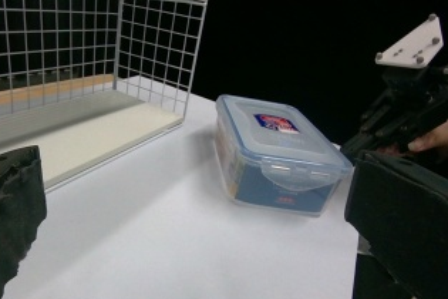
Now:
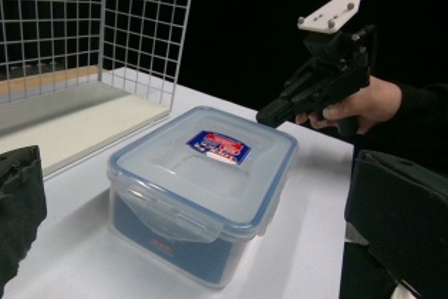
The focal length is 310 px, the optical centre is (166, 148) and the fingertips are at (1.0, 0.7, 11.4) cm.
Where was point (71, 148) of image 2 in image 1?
[83, 156]
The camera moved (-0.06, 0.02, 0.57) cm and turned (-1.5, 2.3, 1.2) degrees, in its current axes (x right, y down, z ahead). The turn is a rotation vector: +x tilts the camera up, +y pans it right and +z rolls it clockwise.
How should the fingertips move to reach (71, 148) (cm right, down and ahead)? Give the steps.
In image 1: (83, 156)
Lens distortion: small
Without the rotation = (83, 156) rotated by (1.5, -2.3, -1.2) degrees = (70, 150)
Parallax in y = 150 - 148 = 2 px, too small to triangulate
Depth ≈ 35.2 cm
Right of the camera = (x - centre x) × depth / focal length = (71 - 166) × 35.2 / 310 = -10.8 cm
Down from the camera = (y - centre y) × depth / focal length = (148 - 148) × 35.2 / 310 = 0.0 cm
From the fingertips = (right, down, depth) - fingertips = (-10.8, 0.0, 35.2) - (1.0, 0.7, 11.4) = (-11.8, -0.7, 23.8) cm
Between the fingers? no
